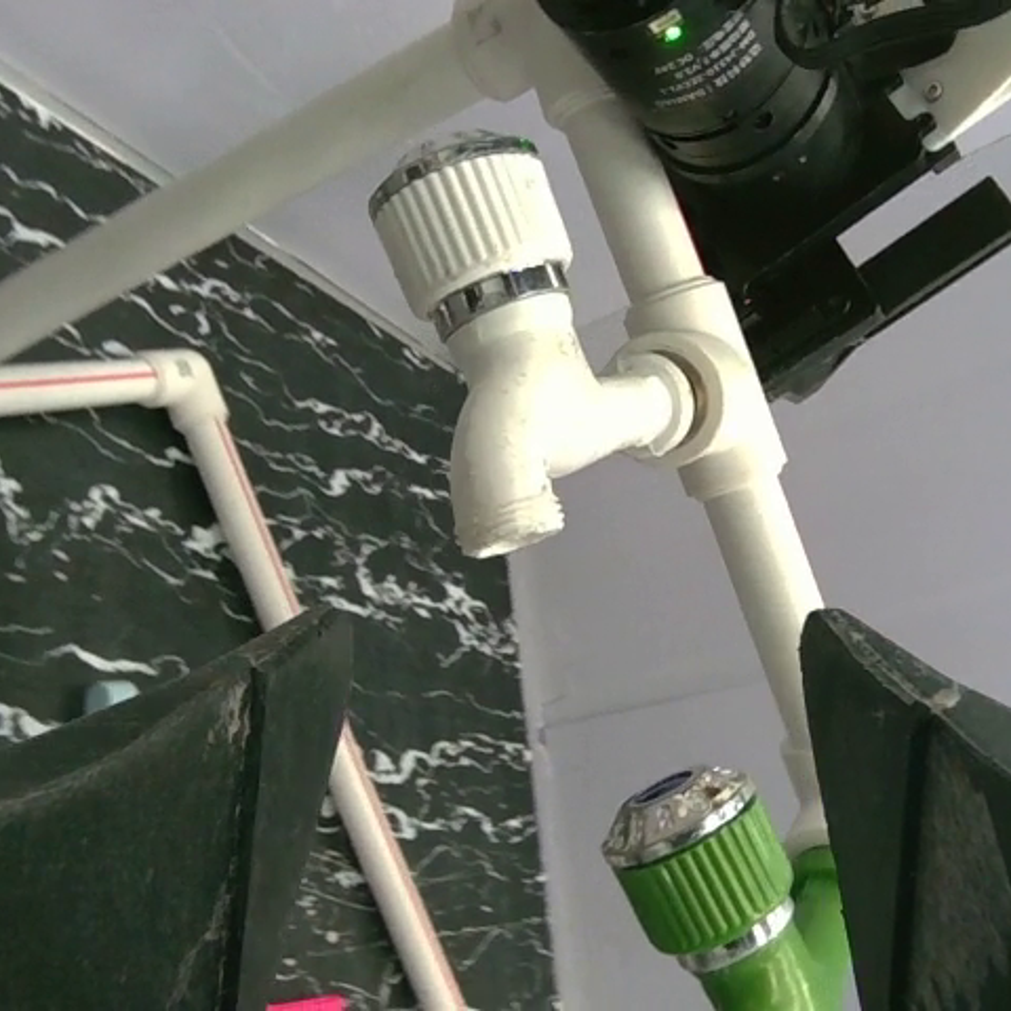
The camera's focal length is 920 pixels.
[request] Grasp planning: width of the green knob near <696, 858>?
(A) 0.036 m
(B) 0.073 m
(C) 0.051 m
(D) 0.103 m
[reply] (A) 0.036 m
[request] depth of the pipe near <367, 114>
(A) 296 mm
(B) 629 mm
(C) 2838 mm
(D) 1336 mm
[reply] (A) 296 mm
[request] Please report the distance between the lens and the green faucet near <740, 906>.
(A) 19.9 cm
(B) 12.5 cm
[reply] (A) 19.9 cm
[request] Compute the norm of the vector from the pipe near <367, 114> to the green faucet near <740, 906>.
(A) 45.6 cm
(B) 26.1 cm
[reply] (B) 26.1 cm
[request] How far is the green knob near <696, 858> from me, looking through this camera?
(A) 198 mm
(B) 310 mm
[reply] (A) 198 mm
